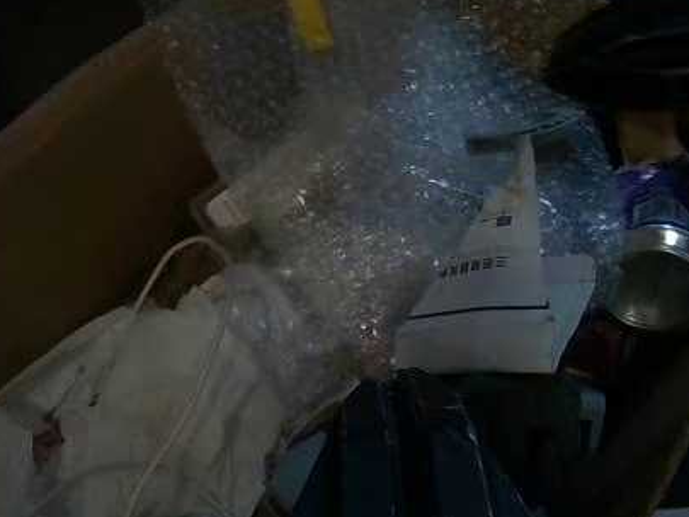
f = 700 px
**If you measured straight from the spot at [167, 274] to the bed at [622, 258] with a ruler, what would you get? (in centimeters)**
Not visible

**Check whether the camera can see a printed paper.**
Yes

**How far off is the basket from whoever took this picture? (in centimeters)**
Can't see any basket

